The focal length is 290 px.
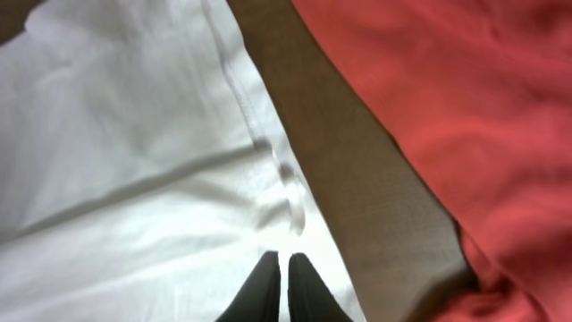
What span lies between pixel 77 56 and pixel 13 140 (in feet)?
0.285

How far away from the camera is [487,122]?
0.158m

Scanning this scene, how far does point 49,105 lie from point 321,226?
0.219m

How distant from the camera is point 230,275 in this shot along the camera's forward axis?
0.650 feet

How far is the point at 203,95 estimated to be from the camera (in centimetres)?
19.4

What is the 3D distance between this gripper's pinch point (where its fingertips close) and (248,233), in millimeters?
103

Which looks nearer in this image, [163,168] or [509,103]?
[509,103]

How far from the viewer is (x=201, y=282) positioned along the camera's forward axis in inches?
7.98

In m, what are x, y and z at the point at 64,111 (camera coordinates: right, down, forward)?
(-0.163, -0.036, 0.214)

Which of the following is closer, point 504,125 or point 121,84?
point 504,125

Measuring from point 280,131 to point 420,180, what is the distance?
0.296 ft

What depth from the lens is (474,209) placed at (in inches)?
6.34

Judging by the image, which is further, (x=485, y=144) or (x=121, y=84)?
(x=121, y=84)

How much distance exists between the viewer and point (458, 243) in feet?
0.560

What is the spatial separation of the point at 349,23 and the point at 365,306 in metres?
0.174

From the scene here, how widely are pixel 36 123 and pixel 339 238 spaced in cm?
23.9

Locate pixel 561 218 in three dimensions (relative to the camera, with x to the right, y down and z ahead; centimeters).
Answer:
(14.9, 3.1, 15.4)

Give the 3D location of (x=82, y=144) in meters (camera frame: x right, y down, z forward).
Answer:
(-0.149, -0.012, 0.214)

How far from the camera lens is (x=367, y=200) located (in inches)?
7.01

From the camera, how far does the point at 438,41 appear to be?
6.30 inches

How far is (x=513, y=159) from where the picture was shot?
0.157 m

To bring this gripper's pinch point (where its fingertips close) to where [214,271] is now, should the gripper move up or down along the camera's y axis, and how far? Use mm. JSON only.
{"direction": "down", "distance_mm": 42}

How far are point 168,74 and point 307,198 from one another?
0.125 m

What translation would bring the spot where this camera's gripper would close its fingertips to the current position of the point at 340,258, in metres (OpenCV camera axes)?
(0.037, 0.028, 0.089)

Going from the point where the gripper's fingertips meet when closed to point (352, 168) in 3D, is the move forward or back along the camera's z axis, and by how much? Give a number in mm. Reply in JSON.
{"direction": "forward", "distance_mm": 83}
